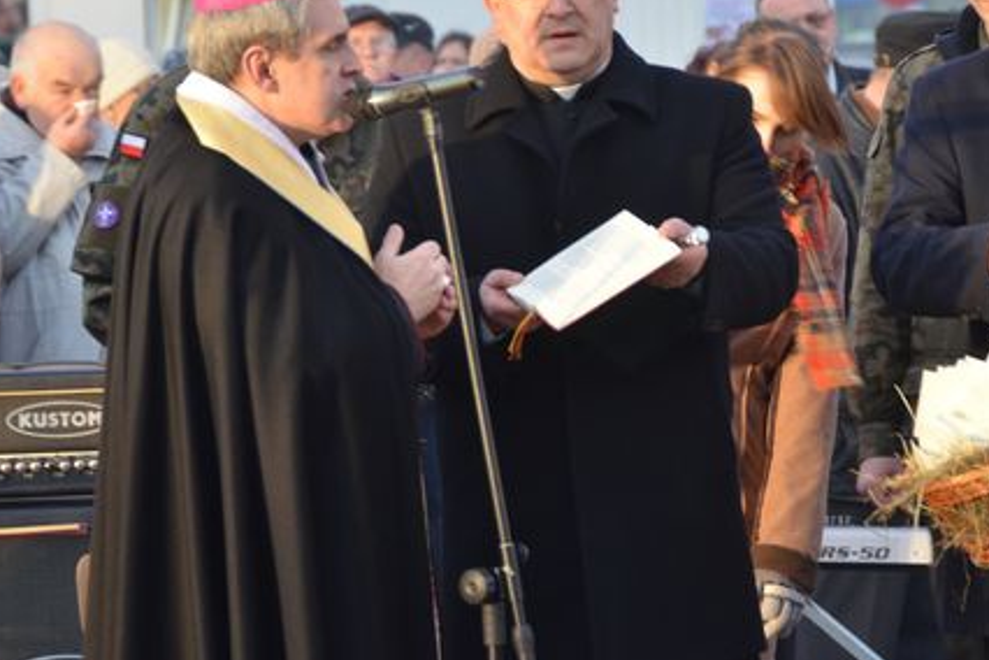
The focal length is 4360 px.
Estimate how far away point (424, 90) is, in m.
7.669
